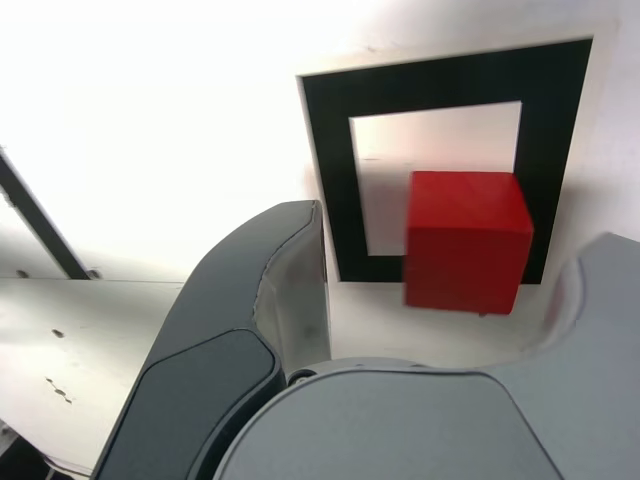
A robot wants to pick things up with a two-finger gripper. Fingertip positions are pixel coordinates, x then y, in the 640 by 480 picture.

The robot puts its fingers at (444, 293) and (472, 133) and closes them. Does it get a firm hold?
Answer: Yes

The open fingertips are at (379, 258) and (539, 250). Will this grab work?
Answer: Yes

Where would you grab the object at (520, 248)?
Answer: [[380, 222], [539, 229]]

